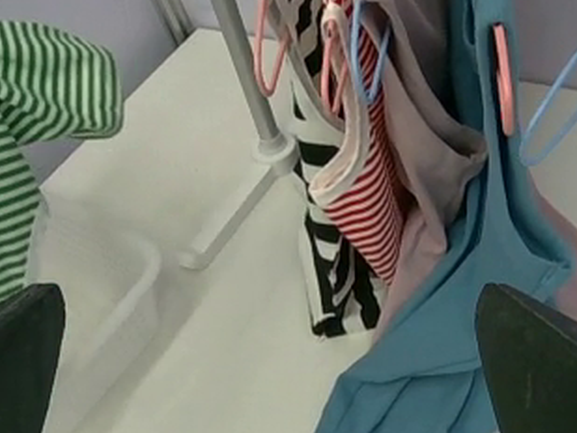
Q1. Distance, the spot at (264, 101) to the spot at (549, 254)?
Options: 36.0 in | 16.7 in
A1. 16.7 in

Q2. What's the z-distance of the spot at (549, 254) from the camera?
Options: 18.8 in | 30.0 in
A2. 18.8 in

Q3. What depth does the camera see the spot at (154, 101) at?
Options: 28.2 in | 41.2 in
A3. 41.2 in

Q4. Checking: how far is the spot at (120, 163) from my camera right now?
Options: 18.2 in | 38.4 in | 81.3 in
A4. 38.4 in

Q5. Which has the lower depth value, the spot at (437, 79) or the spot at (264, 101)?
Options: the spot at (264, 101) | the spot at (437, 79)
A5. the spot at (437, 79)

